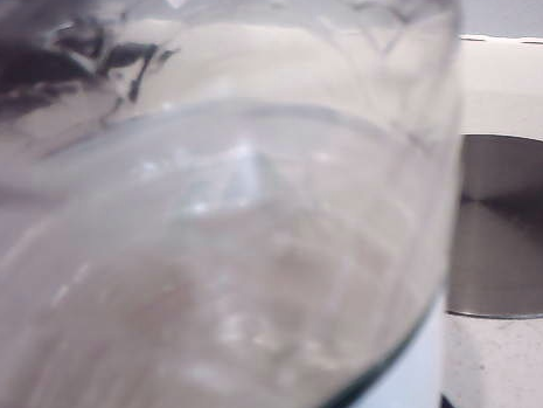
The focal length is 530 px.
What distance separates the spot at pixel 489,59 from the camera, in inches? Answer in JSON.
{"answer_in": 18.4}
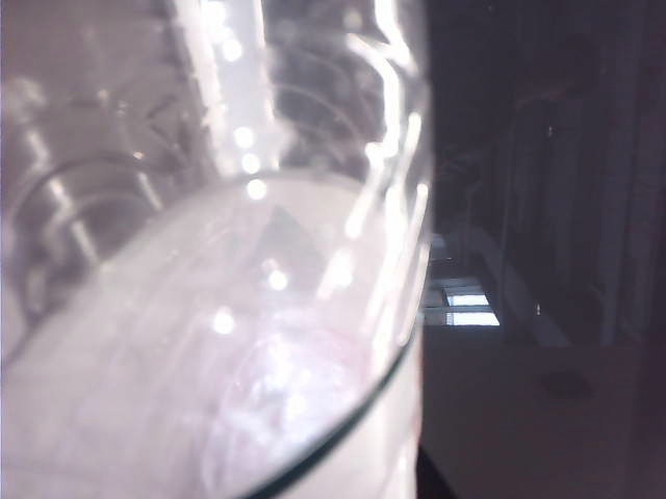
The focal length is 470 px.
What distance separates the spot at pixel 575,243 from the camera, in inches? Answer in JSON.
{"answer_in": 13.8}
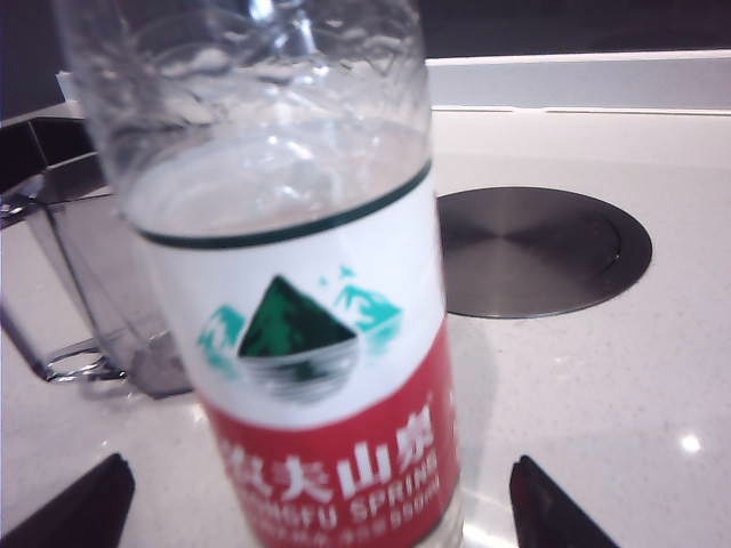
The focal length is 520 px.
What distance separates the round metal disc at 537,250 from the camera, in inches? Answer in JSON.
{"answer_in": 12.3}
